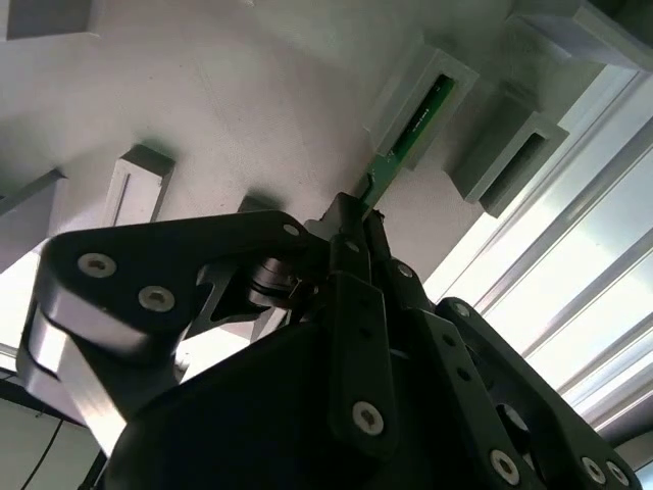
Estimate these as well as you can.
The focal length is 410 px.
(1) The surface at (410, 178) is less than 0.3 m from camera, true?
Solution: Yes.
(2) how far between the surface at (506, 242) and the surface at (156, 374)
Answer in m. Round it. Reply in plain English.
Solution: Best guess: 0.16 m.
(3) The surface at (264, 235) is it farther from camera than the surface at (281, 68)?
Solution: No.
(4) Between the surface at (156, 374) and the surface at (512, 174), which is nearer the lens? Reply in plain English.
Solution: It looks like the surface at (156, 374) is nearer.
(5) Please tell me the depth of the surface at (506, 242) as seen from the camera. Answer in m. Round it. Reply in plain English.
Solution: About 0.18 m from the camera.
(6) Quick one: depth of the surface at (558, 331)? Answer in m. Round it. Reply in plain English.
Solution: Estimated at 0.21 m.
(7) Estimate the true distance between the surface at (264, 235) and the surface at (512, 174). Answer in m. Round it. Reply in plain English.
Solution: I'd say 0.08 m.
